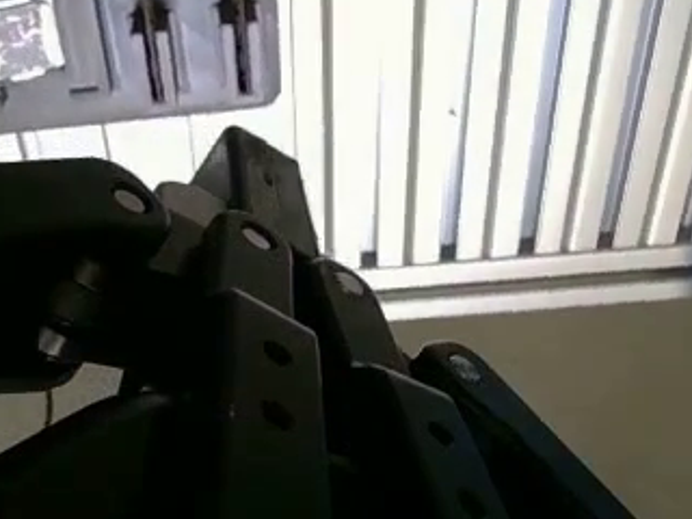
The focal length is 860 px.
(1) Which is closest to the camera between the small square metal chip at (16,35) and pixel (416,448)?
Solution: Pixel (416,448)
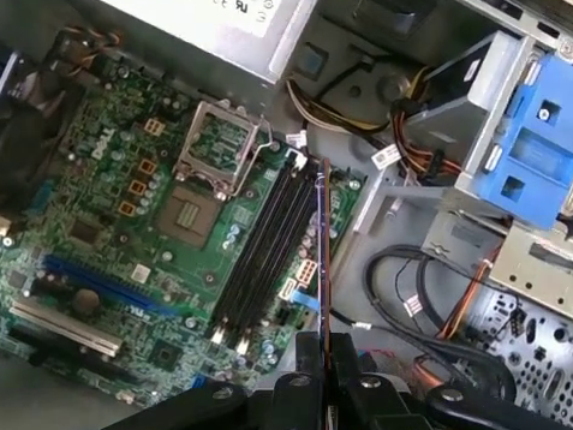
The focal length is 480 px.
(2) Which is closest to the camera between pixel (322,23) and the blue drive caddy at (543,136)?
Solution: The blue drive caddy at (543,136)
